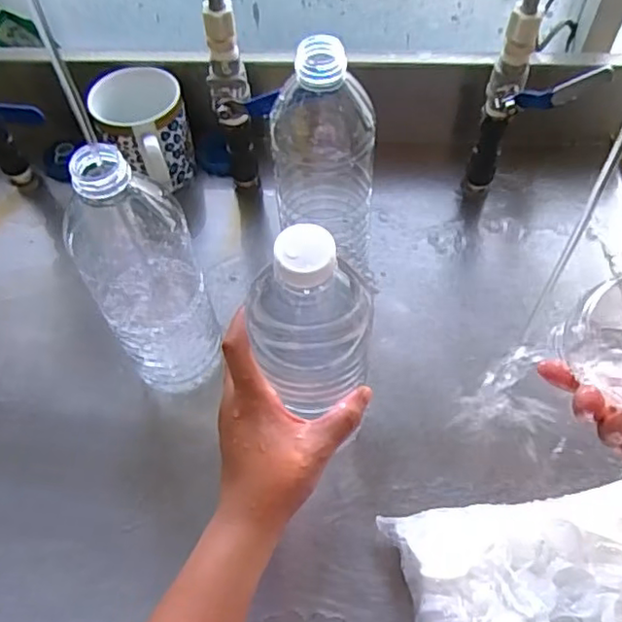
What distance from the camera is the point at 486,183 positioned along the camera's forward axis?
0.636m

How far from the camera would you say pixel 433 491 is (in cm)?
49.4

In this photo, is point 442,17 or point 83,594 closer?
point 83,594

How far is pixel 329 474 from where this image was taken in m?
0.505

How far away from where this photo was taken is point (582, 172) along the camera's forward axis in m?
0.673

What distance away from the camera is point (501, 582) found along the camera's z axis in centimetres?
40.1

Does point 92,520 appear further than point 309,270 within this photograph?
Yes

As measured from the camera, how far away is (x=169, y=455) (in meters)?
0.523

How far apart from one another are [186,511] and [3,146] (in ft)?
1.362

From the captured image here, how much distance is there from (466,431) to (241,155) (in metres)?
0.346

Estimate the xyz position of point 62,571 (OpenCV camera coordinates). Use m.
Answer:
(-0.191, 0.201, 0.476)

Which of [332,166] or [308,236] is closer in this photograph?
[308,236]

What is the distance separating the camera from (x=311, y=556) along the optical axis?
0.476 m

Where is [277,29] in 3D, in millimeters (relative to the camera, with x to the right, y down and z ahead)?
(-37, -313, 688)

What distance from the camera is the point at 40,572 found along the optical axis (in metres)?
0.475

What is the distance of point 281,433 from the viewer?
385 mm

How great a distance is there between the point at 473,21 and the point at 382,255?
28.0 cm

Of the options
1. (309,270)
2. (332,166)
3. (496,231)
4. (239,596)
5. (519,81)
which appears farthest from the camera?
(496,231)

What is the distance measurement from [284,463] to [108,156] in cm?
20.9

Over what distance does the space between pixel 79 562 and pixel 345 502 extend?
212 millimetres

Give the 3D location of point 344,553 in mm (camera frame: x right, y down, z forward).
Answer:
(26, 188, 479)

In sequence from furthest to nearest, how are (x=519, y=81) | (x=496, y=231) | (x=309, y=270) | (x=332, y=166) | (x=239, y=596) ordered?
1. (x=496, y=231)
2. (x=519, y=81)
3. (x=332, y=166)
4. (x=239, y=596)
5. (x=309, y=270)

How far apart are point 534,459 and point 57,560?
0.386 m
